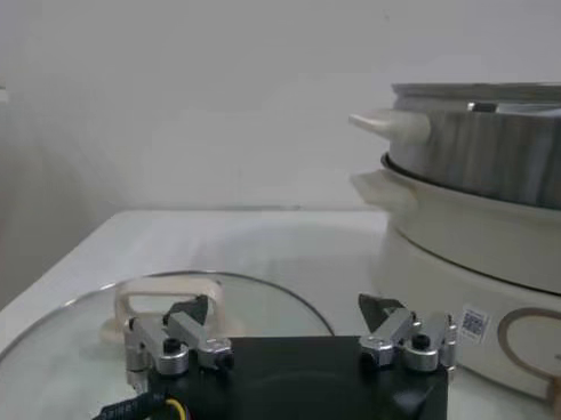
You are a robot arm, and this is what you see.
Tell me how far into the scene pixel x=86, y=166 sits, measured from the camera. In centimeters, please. 65.7 cm
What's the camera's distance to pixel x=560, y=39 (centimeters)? 61.4 cm
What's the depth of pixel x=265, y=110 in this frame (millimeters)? 636 mm
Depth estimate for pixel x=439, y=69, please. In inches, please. 24.5 in
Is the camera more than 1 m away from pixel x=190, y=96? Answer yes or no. no
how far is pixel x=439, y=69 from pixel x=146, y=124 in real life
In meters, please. 0.496 m
